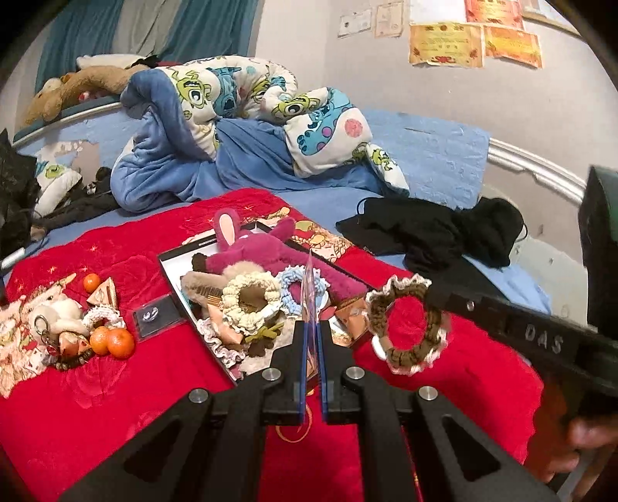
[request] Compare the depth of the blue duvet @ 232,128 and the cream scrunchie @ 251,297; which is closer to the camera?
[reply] The cream scrunchie
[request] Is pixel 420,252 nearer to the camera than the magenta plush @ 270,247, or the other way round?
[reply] The magenta plush @ 270,247
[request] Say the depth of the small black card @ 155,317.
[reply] 10.6 inches
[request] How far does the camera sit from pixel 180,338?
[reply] 10.0 inches
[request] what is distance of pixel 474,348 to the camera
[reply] 9.9 inches
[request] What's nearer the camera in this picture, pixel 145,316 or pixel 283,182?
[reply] Pixel 145,316
